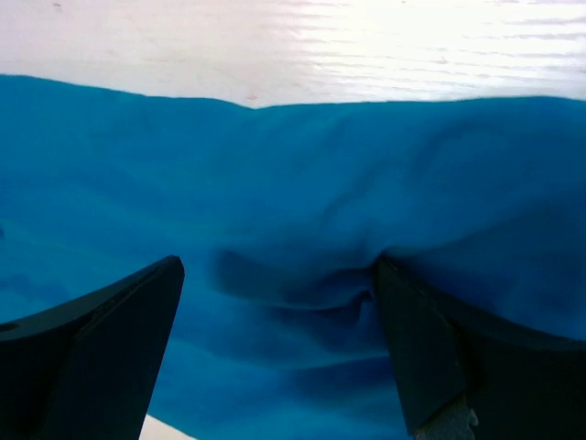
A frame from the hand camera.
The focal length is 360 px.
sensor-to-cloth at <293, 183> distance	14.8 cm.
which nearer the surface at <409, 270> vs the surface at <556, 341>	The surface at <556, 341>.
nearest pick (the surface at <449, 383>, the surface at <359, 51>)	The surface at <449, 383>.
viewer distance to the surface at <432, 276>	13.6 cm.
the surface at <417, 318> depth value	10.1 cm.
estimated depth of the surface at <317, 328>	16.5 cm.
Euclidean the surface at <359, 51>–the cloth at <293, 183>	5.5 cm.
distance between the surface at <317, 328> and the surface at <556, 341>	10.8 cm.
